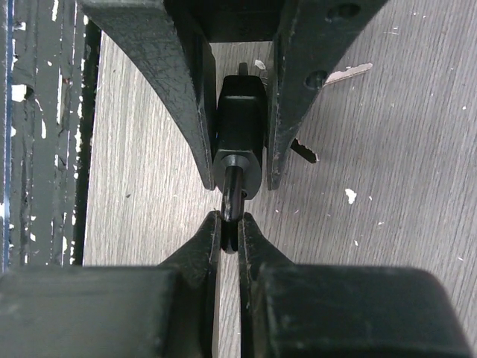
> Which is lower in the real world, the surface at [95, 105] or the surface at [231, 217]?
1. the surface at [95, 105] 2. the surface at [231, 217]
1
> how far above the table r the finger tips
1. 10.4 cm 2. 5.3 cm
2
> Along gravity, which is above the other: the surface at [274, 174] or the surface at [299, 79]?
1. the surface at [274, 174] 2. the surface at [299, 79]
2
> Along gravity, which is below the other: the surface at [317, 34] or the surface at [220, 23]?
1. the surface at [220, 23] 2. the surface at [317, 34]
1
